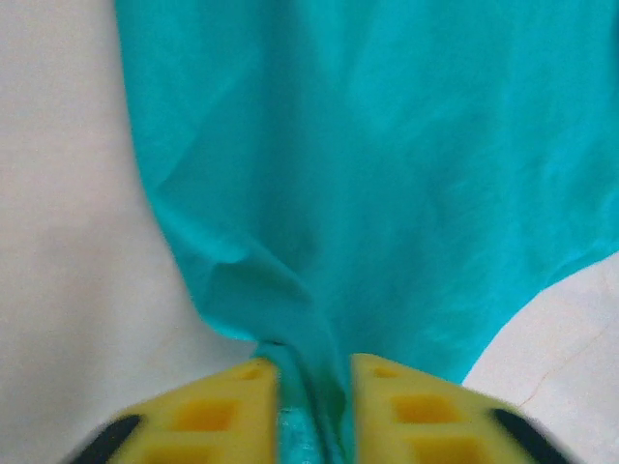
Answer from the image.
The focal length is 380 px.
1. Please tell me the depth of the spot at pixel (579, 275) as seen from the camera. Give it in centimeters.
23.0 cm
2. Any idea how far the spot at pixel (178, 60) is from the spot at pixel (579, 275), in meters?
0.248 m
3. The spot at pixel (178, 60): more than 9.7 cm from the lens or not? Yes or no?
yes
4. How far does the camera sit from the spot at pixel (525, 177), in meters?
0.201 m
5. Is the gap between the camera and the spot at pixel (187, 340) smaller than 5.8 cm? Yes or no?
no
